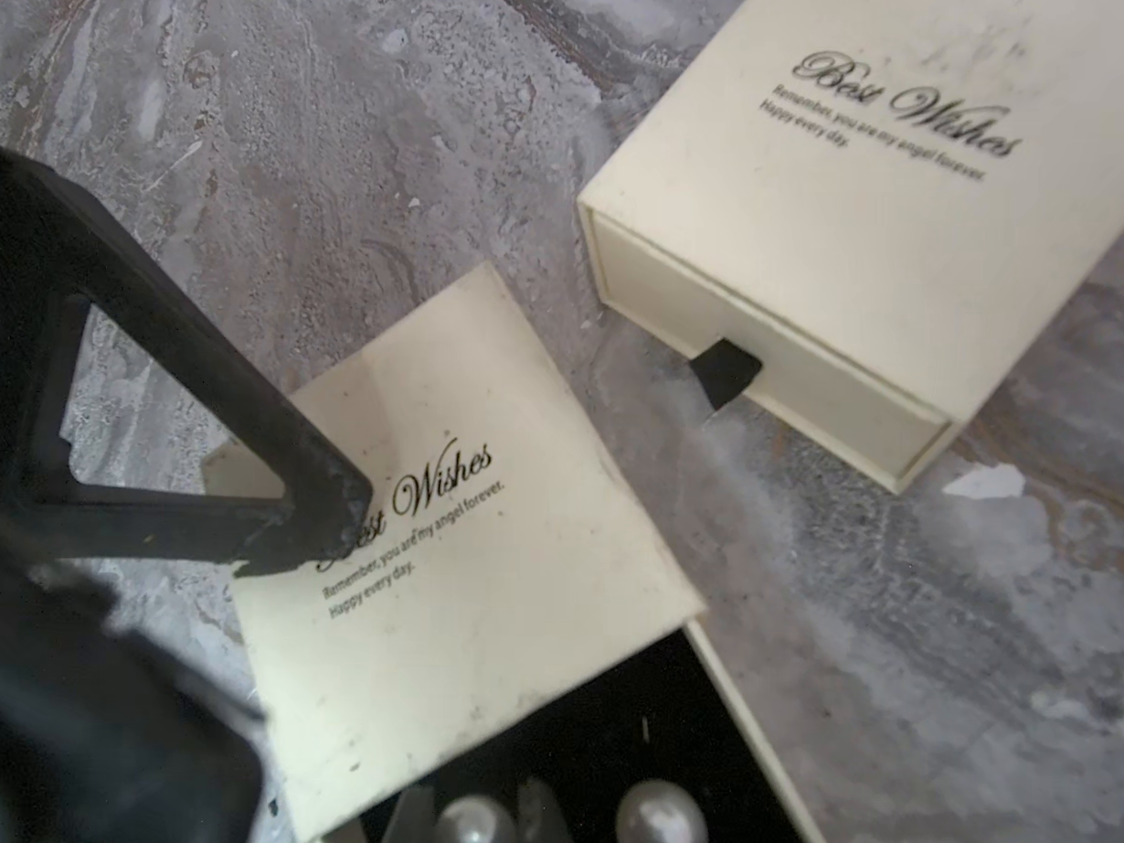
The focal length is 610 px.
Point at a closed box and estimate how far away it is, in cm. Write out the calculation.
Position in the image: (919, 171)
Edges: (742, 3), (1083, 279)
Size in pixels = sqrt((1083 - 742)^2 + (279 - 3)^2) = 439 px
True size: about 8.1 cm
Distance from the camera = focal length * true size / size in pixels = 610 * 8.1 / 439 = 11.3 cm
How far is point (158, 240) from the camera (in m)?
0.224
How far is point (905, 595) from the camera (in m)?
0.117
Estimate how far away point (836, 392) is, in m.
0.109
